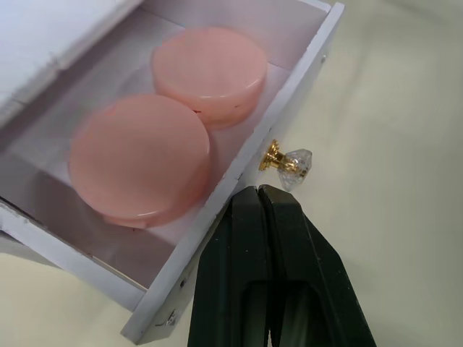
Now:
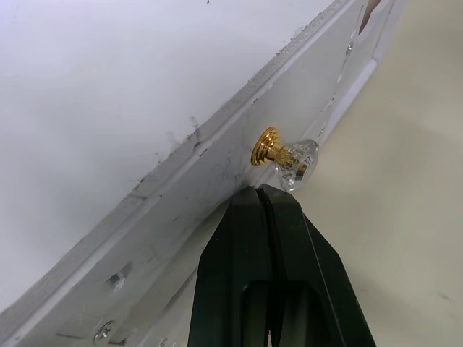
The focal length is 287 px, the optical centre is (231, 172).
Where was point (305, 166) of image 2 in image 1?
moved
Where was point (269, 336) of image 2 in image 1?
on the gripper
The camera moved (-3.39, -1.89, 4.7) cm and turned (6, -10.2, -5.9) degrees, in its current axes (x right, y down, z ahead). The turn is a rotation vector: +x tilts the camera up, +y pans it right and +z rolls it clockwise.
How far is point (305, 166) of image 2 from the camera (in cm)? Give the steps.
Match in image 1: it moved, so can't triangulate
Depth ≈ 8.8 cm
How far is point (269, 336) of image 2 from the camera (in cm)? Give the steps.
Match in image 1: it moves with the camera, so can't triangulate
Depth ≈ 6.6 cm
